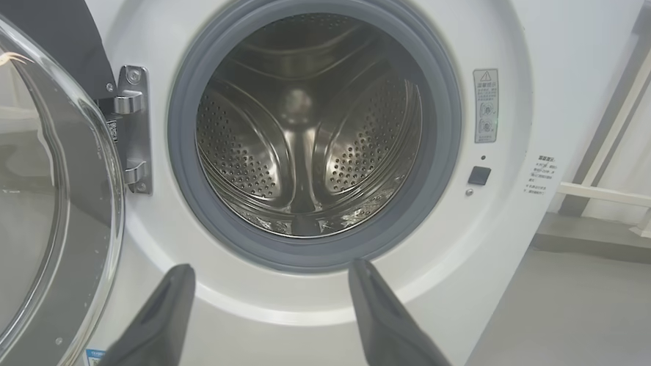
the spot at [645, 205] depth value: 1592 millimeters
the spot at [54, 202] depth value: 267 millimeters
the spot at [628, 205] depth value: 1620 millimeters
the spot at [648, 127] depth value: 1525 millimeters
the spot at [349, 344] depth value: 520 millimeters
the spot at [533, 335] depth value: 956 millimeters
